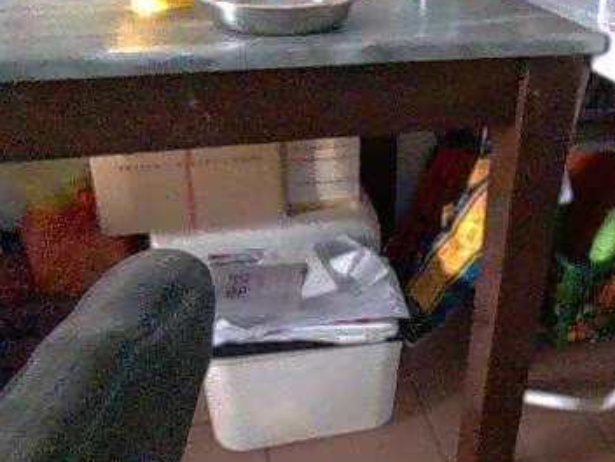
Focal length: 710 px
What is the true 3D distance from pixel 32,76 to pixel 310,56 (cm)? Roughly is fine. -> Close to 23 cm.
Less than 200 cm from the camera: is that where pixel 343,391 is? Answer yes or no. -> Yes
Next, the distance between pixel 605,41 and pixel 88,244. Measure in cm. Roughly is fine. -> Roughly 89 cm in a straight line.
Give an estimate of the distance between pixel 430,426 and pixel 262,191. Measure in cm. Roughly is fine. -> 50 cm or so.
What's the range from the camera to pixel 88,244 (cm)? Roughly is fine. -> About 123 cm from the camera.
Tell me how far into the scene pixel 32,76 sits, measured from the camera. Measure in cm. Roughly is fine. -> It's about 60 cm away.
